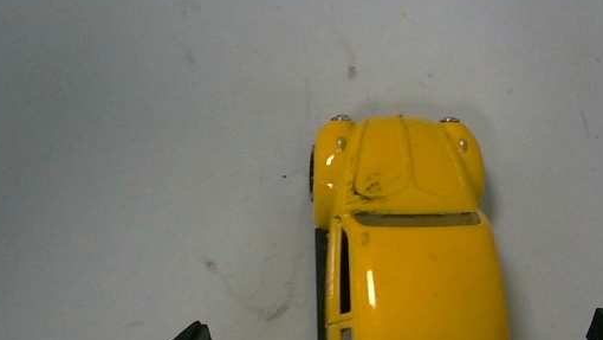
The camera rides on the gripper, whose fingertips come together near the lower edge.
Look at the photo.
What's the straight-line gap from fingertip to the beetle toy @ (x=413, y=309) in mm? 10
